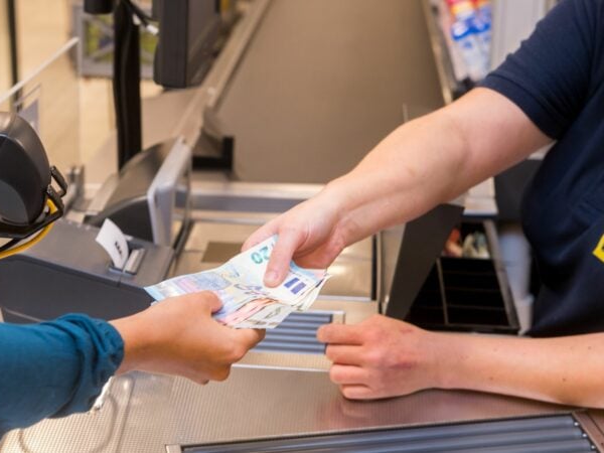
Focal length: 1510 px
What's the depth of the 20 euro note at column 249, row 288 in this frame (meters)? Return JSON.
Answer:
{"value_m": 1.3}
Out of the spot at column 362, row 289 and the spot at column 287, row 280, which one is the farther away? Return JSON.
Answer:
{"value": "spot at column 362, row 289"}
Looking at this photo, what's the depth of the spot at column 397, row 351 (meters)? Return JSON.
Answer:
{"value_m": 1.3}
